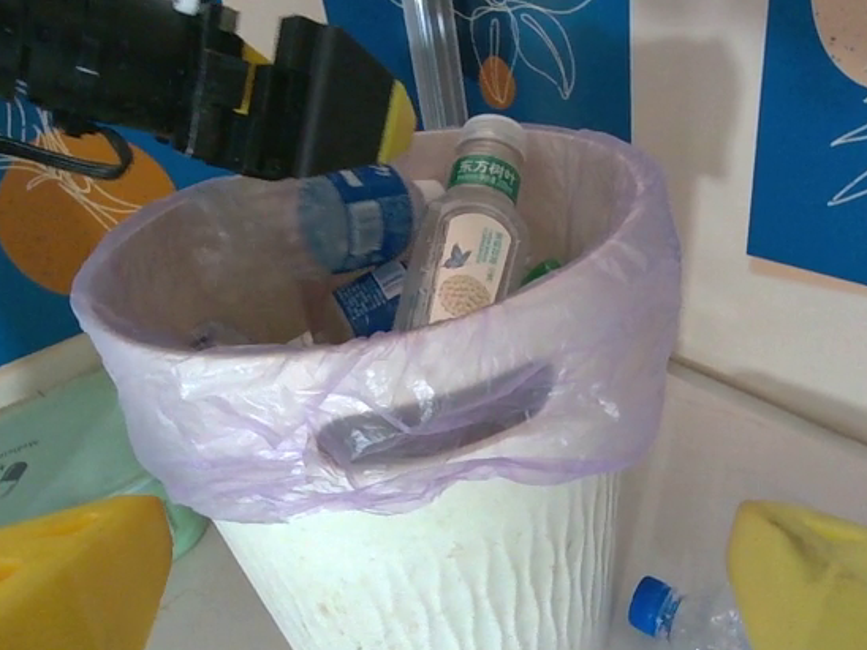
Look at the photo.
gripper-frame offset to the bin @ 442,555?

Measured from the fingertips in the gripper's own frame, the bin @ 442,555 lies 0.2 centimeters to the left, 14.1 centimeters down and 11.9 centimeters forward.

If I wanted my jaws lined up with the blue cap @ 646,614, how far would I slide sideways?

Approximately 12.1 centimeters to the right.

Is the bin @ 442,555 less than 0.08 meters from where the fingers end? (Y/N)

N.

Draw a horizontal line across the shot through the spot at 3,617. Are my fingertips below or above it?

The fingertips appear above the spot at 3,617 in the shot.

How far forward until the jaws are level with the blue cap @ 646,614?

Approx. 18.2 centimeters.

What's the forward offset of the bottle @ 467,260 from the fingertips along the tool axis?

Roughly 21.0 centimeters.

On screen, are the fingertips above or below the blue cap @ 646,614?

In the frame, the fingertips are above the blue cap @ 646,614.

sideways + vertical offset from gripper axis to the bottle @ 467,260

Shift 0.9 centimeters to the right and 4.3 centimeters down.

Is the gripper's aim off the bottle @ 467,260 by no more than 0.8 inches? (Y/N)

N.

